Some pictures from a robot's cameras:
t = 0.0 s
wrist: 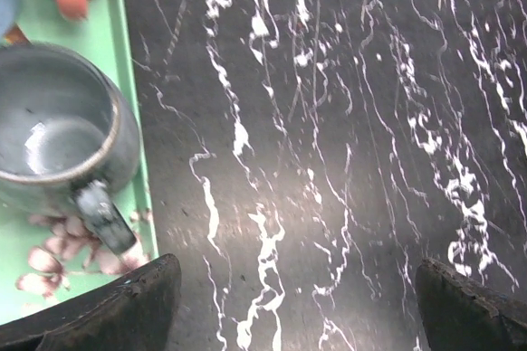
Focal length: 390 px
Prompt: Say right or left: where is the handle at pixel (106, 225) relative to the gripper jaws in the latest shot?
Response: left

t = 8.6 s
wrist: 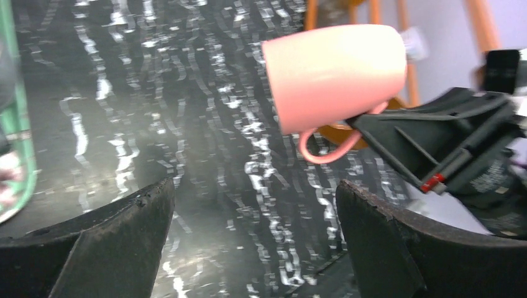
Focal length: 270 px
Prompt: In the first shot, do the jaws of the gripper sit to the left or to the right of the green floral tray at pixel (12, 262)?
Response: right

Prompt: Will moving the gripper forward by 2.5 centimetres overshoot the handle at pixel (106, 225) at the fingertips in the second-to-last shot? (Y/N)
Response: N

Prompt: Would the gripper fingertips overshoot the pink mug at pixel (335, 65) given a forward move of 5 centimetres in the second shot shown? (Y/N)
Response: N

